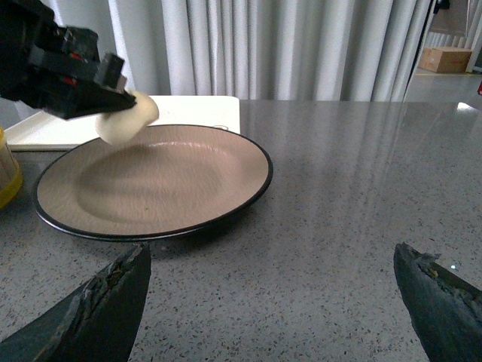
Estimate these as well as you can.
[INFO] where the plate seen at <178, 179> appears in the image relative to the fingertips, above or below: above
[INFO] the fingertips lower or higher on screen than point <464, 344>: higher
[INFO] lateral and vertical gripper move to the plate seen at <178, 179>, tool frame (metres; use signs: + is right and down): [-0.08, 0.09]
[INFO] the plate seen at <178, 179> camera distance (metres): 0.33
